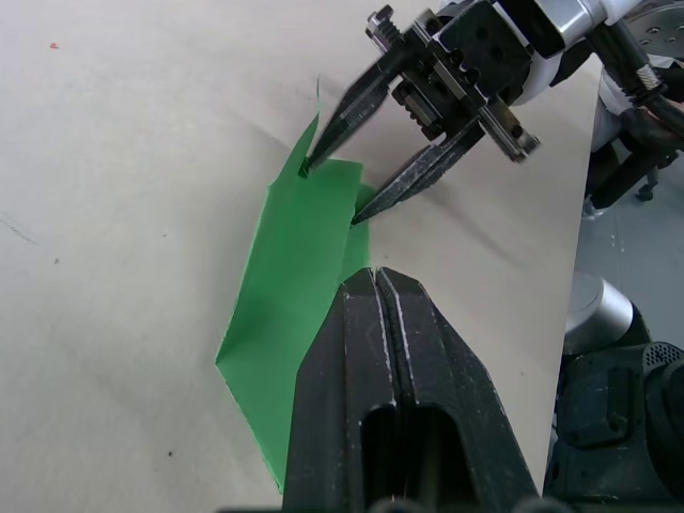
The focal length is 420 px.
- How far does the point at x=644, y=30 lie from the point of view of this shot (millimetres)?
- The camera is 238 mm from the point at x=644, y=30.
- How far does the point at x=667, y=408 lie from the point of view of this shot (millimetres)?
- The camera is 248 mm from the point at x=667, y=408.
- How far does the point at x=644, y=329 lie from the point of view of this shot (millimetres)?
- The camera is 314 mm from the point at x=644, y=329.
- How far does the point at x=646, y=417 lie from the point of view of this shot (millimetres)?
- The camera is 251 mm from the point at x=646, y=417.
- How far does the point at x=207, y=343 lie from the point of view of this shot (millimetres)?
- The camera is 155 mm from the point at x=207, y=343.
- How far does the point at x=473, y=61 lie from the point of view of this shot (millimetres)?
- The camera is 180 mm from the point at x=473, y=61.
